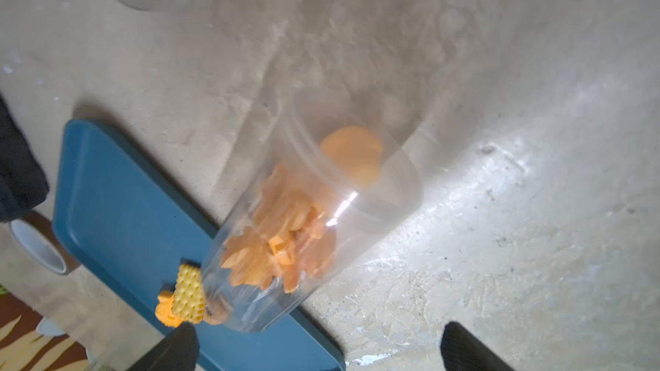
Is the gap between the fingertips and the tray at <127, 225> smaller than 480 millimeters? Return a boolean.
True
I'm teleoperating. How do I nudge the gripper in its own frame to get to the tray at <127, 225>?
189 millimeters left, then 46 millimeters down, then 144 millimeters forward
